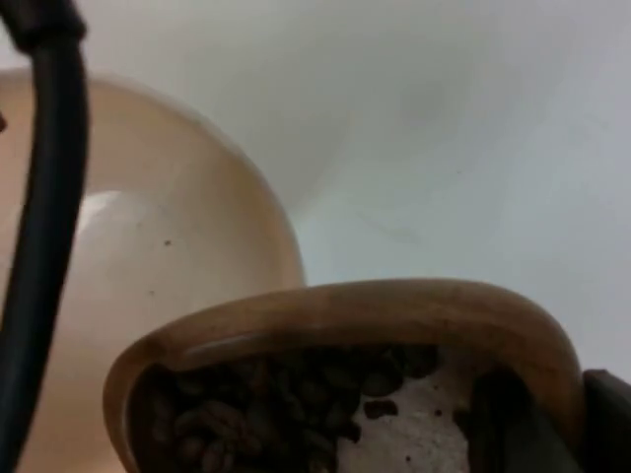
The spot at pixel [146, 455] or the spot at pixel [364, 218], which one's closer?
The spot at pixel [146, 455]

For this image, determine the depth of the spot at pixel [235, 245]. Round it.
About 32 cm

please estimate depth for the spot at pixel [381, 111]
Round it.
About 32 cm

More than 60 cm between the camera and the spot at pixel [379, 180]? (Y/N)
N

How far back from the lens is the spot at pixel [360, 48]? Round it.
About 31 cm

Can you measure the spot at pixel [503, 22] to the spot at pixel [364, 218]? Round it.
About 13 cm

Straight-line distance, the spot at pixel [360, 48] to the spot at pixel [379, 180]? Round it.
About 7 cm

